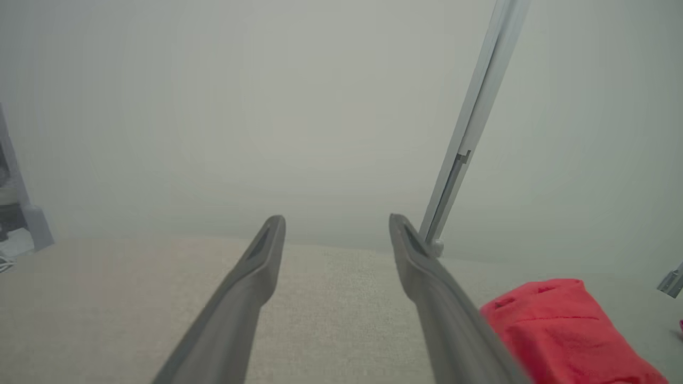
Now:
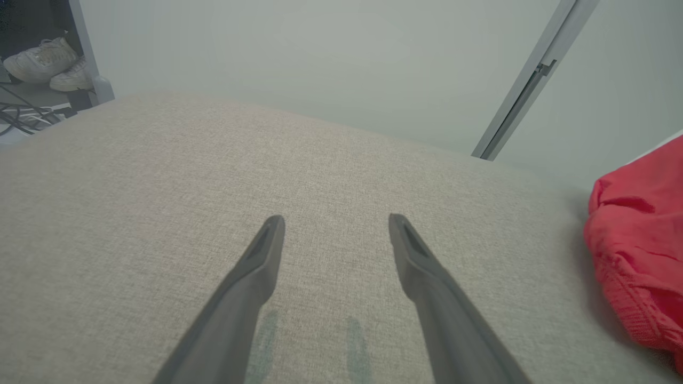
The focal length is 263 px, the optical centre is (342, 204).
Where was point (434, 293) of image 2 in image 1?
on the gripper
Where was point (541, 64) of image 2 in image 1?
[459, 154]
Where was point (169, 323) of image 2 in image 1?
out of view
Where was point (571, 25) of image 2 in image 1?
[476, 122]
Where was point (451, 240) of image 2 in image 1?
out of view
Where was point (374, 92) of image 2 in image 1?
[316, 194]
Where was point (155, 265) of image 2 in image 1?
out of view
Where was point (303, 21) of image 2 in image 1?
[240, 142]
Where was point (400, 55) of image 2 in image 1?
[335, 162]
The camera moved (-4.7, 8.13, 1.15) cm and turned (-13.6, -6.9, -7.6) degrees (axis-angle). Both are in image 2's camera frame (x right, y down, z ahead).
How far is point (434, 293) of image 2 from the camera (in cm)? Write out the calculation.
Same point in image 1: it moves with the camera, so can't triangulate
Depth ≈ 6.9 cm
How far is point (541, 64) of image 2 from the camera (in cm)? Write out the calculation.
Same point in image 1: (459, 154)
Lens distortion: too large to triangulate
Depth ≈ 54.4 cm
